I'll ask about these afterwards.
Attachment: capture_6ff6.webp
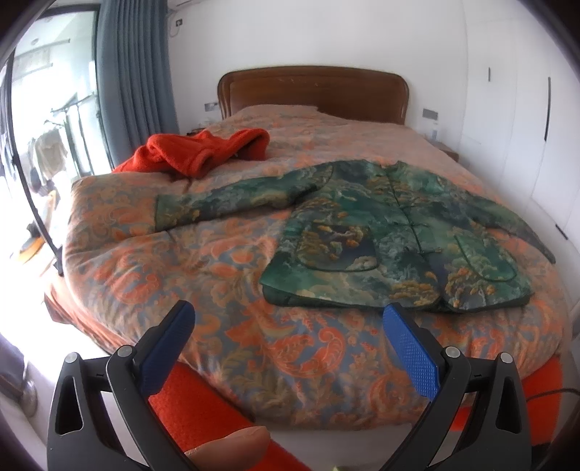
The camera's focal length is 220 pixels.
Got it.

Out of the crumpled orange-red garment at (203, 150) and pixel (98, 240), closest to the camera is pixel (98, 240).
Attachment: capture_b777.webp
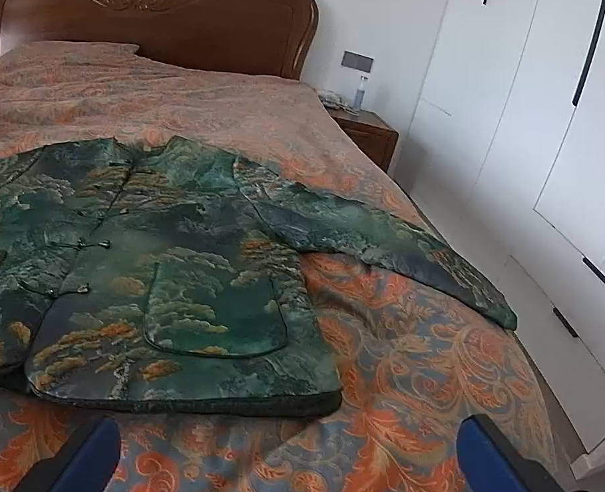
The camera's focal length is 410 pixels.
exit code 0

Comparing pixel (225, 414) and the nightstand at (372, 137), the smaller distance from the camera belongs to pixel (225, 414).
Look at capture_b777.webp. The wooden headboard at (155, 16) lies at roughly 1799 mm from the camera.
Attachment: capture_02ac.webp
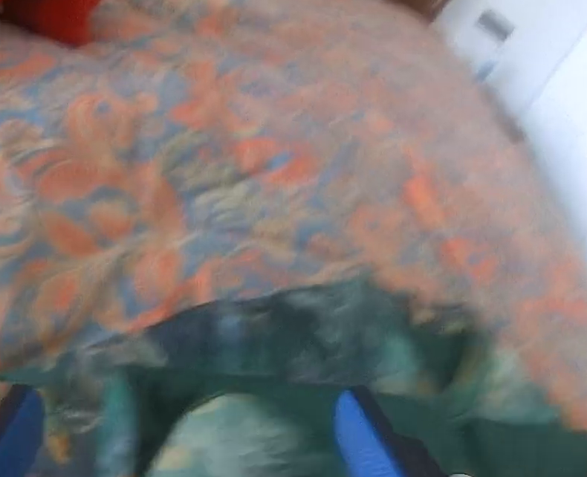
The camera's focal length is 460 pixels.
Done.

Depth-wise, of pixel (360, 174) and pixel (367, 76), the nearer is pixel (360, 174).
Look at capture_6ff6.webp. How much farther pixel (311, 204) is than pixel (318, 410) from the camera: 287 mm.
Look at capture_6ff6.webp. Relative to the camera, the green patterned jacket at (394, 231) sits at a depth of 392 mm.
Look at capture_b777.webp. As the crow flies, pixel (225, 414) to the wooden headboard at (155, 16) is 2121 mm.
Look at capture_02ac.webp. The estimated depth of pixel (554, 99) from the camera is 2047 mm.
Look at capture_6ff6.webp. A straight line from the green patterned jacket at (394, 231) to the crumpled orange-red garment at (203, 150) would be 626 mm long.
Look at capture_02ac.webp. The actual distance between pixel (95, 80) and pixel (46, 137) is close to 118 mm.
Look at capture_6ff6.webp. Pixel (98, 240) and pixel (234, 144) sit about 592 mm from each other.
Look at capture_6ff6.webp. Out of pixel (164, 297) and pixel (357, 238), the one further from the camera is pixel (357, 238).
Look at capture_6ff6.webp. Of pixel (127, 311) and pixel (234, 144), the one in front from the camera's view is pixel (127, 311).
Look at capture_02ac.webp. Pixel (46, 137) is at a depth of 334 mm.
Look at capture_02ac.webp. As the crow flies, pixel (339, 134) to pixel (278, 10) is 470 mm.
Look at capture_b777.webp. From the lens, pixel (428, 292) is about 559 mm away.
